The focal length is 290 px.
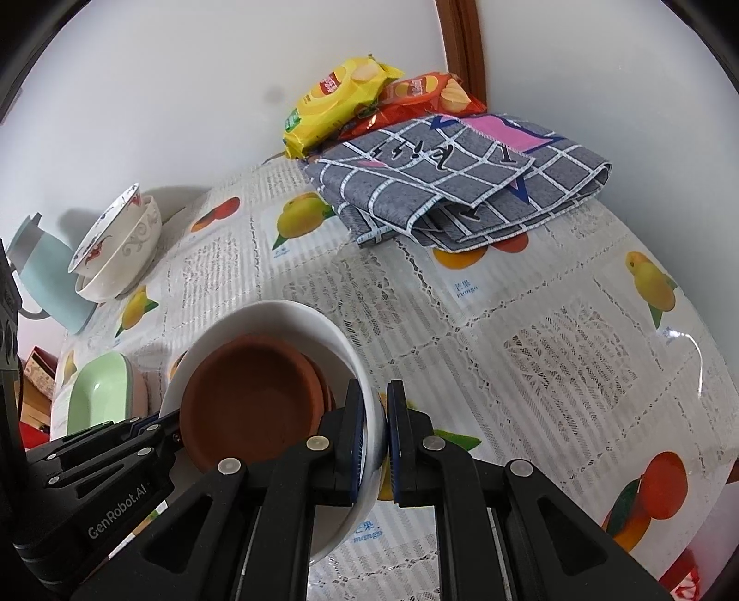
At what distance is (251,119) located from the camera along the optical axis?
1.176 ft

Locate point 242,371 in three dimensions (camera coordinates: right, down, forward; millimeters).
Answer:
(-63, 26, 123)

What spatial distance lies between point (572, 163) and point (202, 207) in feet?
1.63

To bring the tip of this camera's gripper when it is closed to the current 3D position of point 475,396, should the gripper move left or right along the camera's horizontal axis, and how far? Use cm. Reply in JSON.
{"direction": "right", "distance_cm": 5.7}

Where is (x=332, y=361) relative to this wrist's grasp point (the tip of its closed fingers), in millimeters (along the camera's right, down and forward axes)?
(-21, -16, -4)

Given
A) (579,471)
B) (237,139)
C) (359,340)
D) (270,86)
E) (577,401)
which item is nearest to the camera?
(579,471)

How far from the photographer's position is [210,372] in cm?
11.8

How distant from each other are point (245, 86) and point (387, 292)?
42.5 centimetres

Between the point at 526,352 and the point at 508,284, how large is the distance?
0.175 ft

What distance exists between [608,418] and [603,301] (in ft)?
0.28

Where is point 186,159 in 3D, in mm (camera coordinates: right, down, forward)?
(-323, -266, 353)

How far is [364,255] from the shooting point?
22.6cm

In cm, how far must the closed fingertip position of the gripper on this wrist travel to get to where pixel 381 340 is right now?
6.2

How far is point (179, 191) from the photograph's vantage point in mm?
386

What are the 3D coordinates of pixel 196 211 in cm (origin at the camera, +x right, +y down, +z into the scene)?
(-28.7, -16.5, 36.7)

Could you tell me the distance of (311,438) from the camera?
78 millimetres

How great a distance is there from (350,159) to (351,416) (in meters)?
0.24

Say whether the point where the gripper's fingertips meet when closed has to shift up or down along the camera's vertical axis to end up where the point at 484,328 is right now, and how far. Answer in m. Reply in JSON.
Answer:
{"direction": "up", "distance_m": 0.028}

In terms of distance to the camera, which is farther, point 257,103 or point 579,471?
point 257,103

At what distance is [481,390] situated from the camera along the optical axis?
0.16 m

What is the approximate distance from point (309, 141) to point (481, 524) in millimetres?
400

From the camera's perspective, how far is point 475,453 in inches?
5.43

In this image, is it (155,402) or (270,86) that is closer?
(155,402)

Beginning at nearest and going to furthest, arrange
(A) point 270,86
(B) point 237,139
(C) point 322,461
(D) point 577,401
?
(C) point 322,461 → (D) point 577,401 → (A) point 270,86 → (B) point 237,139

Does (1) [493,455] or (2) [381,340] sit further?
(2) [381,340]

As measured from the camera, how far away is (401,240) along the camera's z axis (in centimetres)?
22.2

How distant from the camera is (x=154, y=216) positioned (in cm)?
30.1
